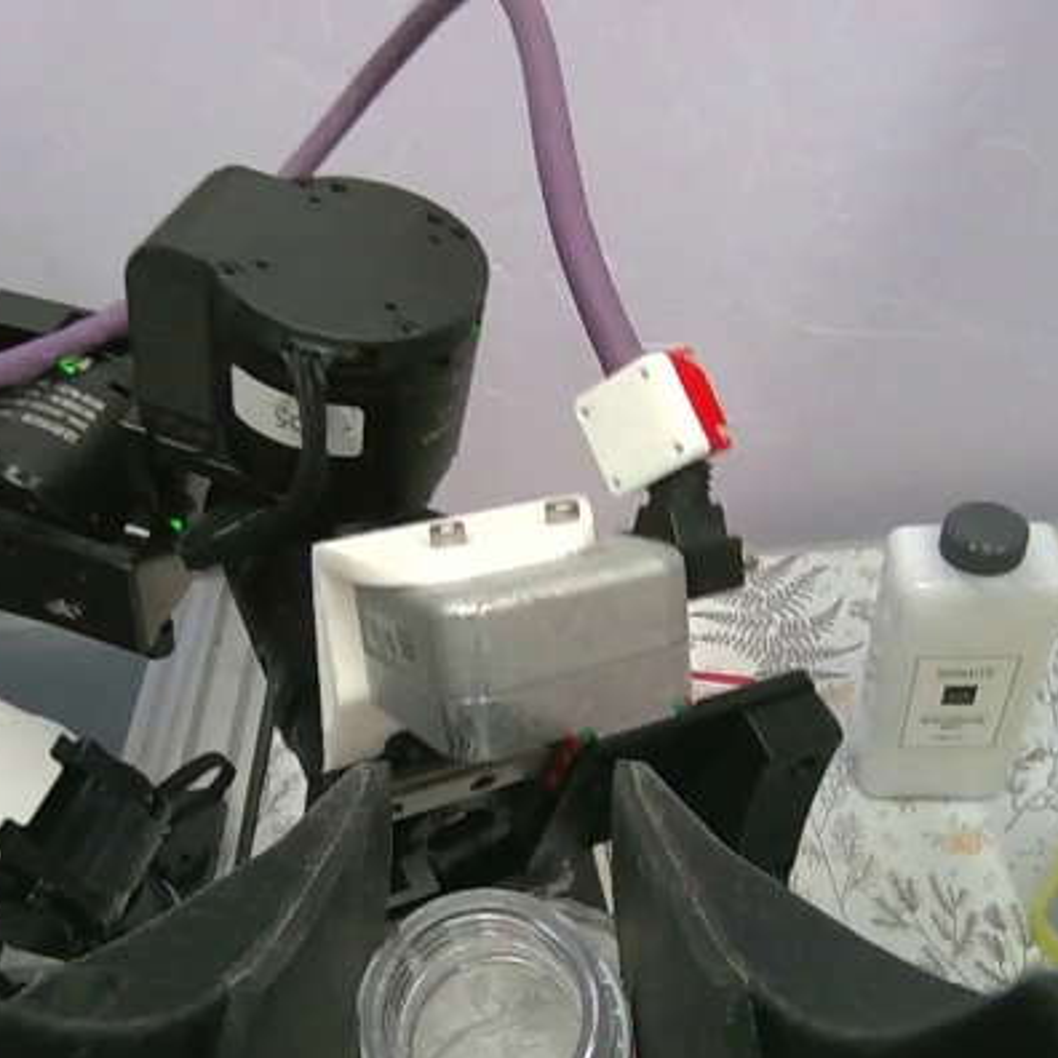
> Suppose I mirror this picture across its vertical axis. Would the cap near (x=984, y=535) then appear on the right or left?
left
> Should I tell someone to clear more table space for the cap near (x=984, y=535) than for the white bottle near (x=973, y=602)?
no
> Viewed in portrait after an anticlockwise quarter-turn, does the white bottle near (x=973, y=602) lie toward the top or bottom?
top
